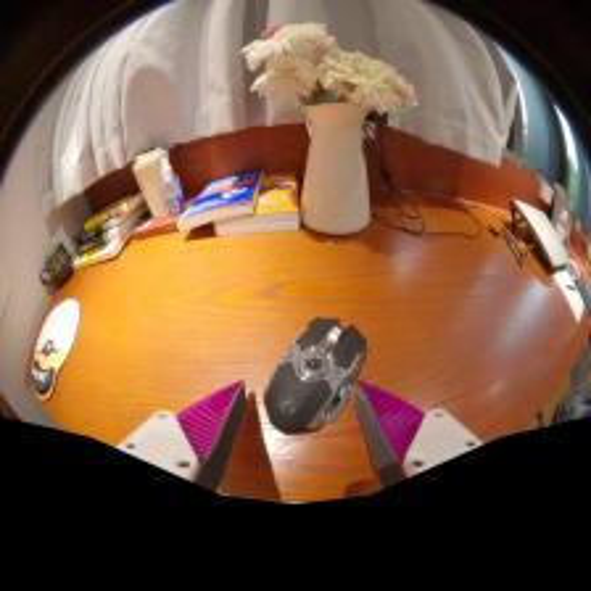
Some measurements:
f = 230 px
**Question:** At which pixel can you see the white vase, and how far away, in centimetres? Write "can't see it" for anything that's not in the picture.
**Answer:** (336,164), 30.3cm

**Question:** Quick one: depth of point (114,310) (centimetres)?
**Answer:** 28.8cm.

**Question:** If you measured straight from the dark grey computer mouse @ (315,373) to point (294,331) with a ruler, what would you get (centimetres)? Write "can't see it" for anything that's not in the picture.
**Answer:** 7.9cm.

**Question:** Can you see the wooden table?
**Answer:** Yes.

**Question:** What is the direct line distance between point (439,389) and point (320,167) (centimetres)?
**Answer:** 33.6cm.

